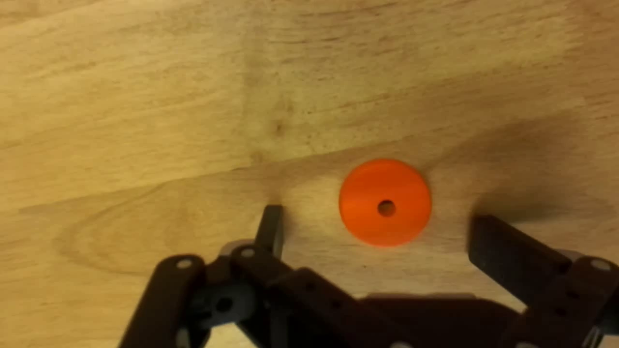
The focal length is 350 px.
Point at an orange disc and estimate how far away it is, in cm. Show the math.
Position in the image: (370, 193)
Opposite edges: (338, 203), (432, 203)
Size in pixels = 432 − 338 = 94 px
Actual size ≈ 3.6 cm
Distance = focal length × actual size ÷ size in pixels = 350 × 3.6 ÷ 94 = 13.4 cm
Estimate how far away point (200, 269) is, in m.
0.104
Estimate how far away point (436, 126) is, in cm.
14.2
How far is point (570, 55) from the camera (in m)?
0.132
